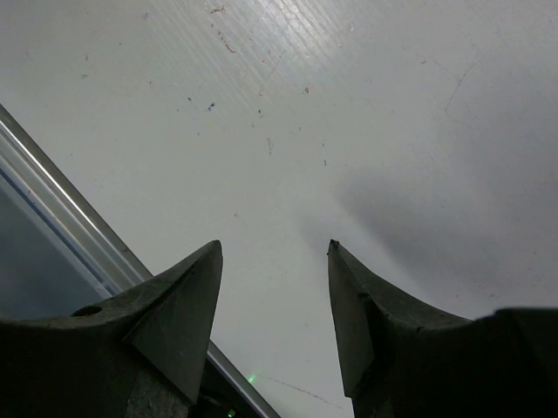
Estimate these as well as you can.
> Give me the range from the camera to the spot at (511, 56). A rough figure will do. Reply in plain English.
Depth: 13 centimeters.
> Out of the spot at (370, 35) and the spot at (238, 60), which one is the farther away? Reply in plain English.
It's the spot at (238, 60).
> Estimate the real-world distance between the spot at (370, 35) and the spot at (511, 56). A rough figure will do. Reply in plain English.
They're about 6 centimeters apart.
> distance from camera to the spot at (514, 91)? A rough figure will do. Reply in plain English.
14 centimeters, roughly.
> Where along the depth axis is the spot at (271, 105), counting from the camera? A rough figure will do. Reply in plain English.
Around 19 centimeters.
